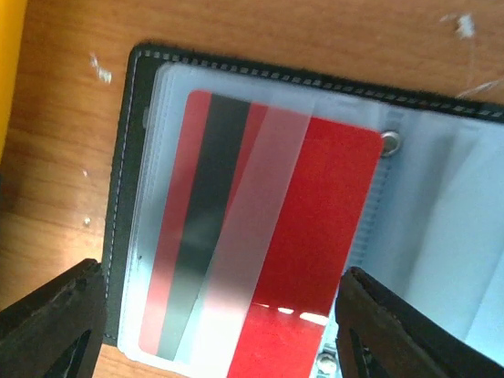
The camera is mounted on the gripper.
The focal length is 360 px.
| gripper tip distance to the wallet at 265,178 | 2.9 centimetres. |
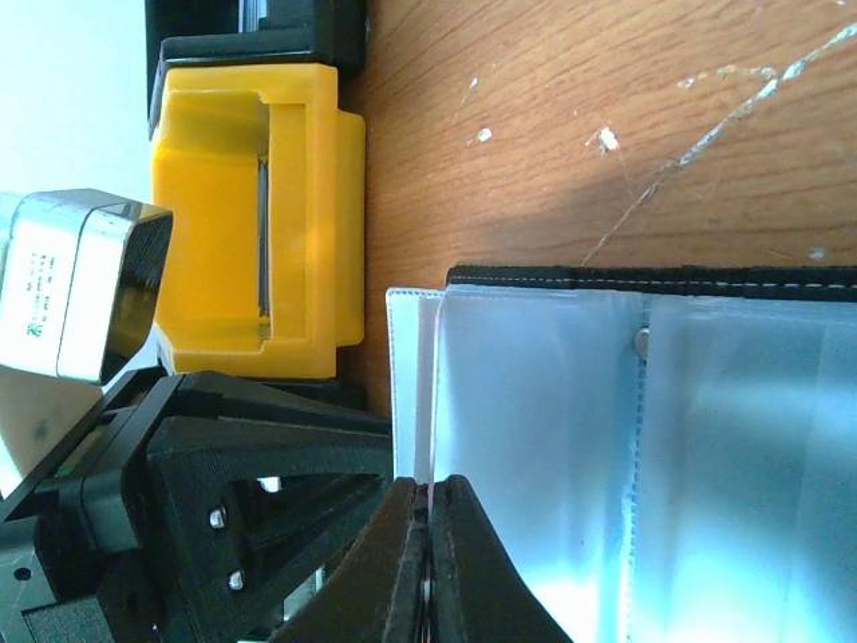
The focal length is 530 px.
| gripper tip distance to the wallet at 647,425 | 4.4 centimetres. |
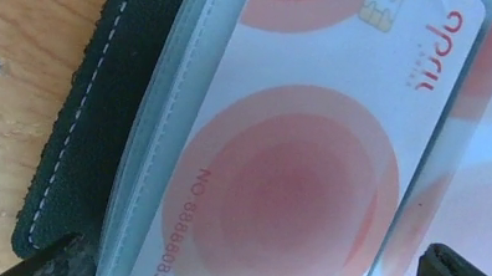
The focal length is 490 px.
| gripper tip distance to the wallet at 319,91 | 3.6 centimetres. |
